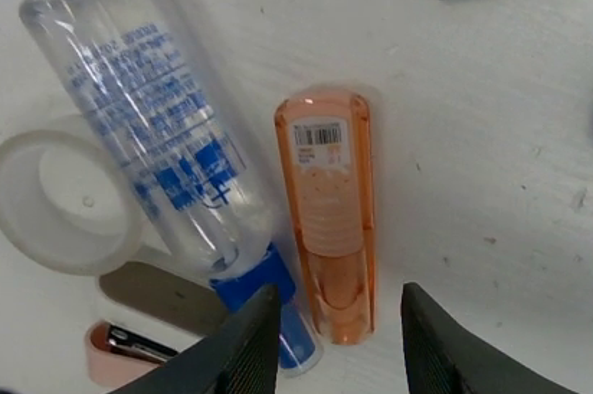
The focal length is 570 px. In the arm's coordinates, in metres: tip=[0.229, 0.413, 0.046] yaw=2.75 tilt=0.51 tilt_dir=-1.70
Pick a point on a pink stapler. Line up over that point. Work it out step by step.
Pink stapler: pixel (120, 353)
Going straight down, the gripper lands at: (353, 246)
Error right in the picture ≈ -0.078 m
Error up in the picture ≈ -0.041 m
Picture right, in the arm's axes = (cos(yaw), sin(yaw)) = (cos(2.75), sin(2.75)) = (-0.924, 0.382)
Picture up, in the arm's axes = (-sin(yaw), cos(yaw)) = (-0.382, -0.924)
Move = error right · picture right + error up · picture up = -0.078 · (-0.924, 0.382) + (-0.041) · (-0.382, -0.924) = (0.088, 0.008) m
New position = tip + move = (0.229, 0.413) + (0.088, 0.008) = (0.317, 0.421) m
Distance to move = √(0.088² + 0.008²) = 0.088 m
Already lined up (within 0.02 m)? 0.088 ≥ 0.02, so no
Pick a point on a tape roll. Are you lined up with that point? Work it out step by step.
Tape roll: pixel (55, 200)
Going straight down, the gripper lands at: (353, 246)
Error right in the picture ≈ -0.103 m
Error up in the picture ≈ 0.006 m
Picture right, in the arm's axes = (cos(yaw), sin(yaw)) = (cos(2.75), sin(2.75)) = (-0.924, 0.382)
Picture up, in the arm's axes = (-sin(yaw), cos(yaw)) = (-0.382, -0.924)
Move = error right · picture right + error up · picture up = -0.103 · (-0.924, 0.382) + 0.006 · (-0.382, -0.924) = (0.093, -0.045) m
New position = tip + move = (0.229, 0.413) + (0.093, -0.045) = (0.322, 0.368) m
Distance to move = √(0.093² + (-0.045)²) = 0.103 m
Lined up (within 0.02 m)? 0.103 ≥ 0.02, so no
